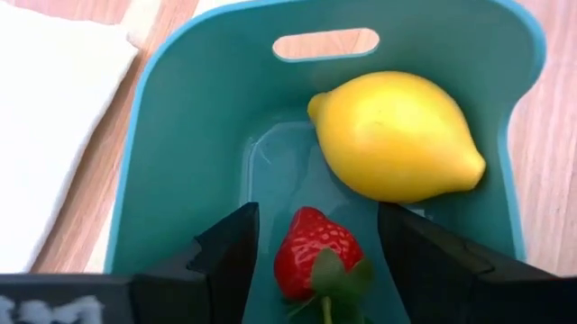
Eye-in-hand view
Which way — left or right — should the gripper slide to avoid the yellow lemon at (396, 135)?
Answer:
left
Relative to the photo, should the red strawberry at (310, 252) be pushed down or up so it arrives at the yellow lemon at (396, 135)?
Answer:
up
